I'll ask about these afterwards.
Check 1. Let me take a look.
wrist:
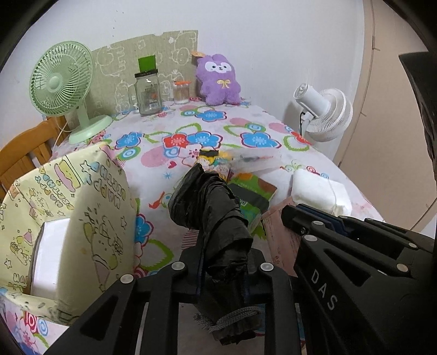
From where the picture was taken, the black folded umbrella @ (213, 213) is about 92 mm away.
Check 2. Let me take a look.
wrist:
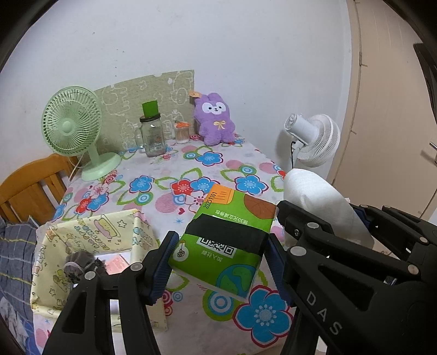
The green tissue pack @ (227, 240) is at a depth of 99 mm.
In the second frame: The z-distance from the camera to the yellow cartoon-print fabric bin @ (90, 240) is 208 mm.
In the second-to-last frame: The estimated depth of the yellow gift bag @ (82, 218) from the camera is 76 mm.
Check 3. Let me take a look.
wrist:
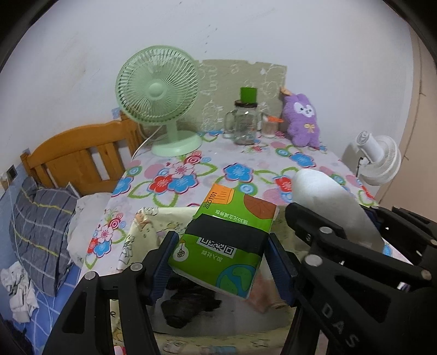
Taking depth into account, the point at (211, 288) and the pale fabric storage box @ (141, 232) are 129 mm apart.
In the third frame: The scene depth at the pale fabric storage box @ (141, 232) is 182 mm.
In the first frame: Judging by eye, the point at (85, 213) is 81 mm from the camera.
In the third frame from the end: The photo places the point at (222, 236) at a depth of 80 mm.
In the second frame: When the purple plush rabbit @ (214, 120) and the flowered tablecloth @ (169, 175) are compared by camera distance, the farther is the purple plush rabbit.
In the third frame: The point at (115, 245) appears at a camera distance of 253 mm.
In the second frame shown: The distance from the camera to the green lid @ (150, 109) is 451 mm.
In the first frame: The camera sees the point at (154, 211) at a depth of 197 mm.
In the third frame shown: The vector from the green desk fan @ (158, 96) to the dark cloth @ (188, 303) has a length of 397 mm.
